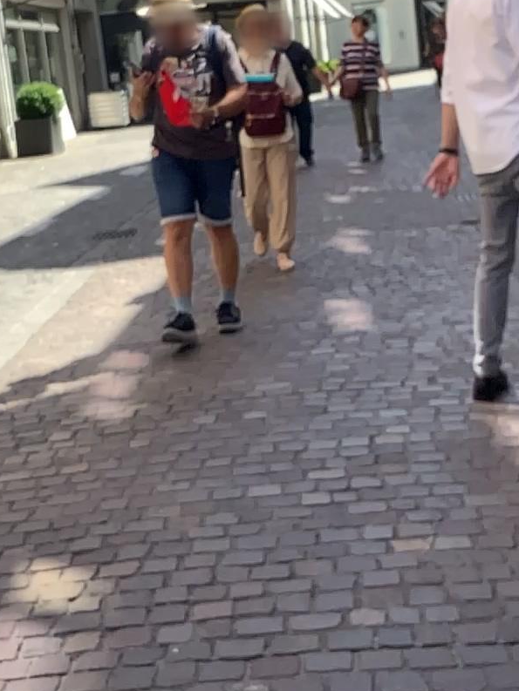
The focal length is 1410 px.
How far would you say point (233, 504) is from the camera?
4.12 metres

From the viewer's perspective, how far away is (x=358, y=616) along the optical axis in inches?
127

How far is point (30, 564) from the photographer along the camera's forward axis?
3781mm

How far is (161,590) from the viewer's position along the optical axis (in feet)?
11.5
